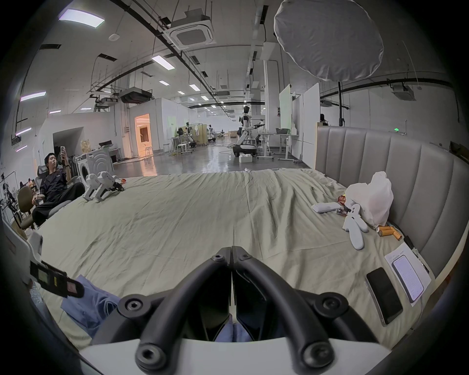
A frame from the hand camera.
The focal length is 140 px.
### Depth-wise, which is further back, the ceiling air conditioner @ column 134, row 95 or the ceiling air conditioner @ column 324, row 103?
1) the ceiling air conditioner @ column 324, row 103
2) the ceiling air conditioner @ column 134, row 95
1) the ceiling air conditioner @ column 324, row 103

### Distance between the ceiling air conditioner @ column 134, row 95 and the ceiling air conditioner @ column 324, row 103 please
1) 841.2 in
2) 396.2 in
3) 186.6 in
2) 396.2 in

